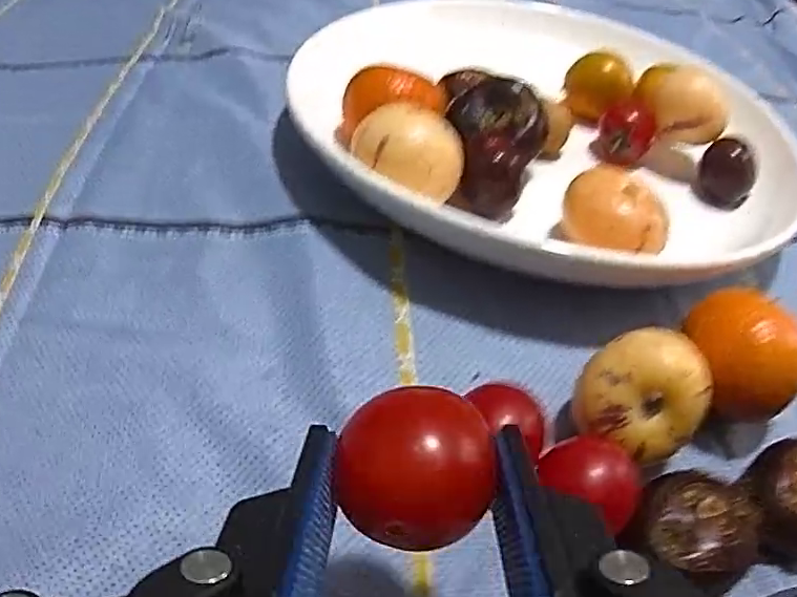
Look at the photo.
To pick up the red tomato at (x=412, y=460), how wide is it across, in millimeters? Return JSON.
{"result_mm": 29}
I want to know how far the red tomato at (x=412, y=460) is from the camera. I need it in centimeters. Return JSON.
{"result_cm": 10.8}
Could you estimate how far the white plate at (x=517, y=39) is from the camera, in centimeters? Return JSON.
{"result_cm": 38.2}
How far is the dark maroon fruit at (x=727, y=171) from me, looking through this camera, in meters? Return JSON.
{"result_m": 0.273}
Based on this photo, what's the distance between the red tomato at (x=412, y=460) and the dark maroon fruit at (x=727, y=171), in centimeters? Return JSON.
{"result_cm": 23.6}
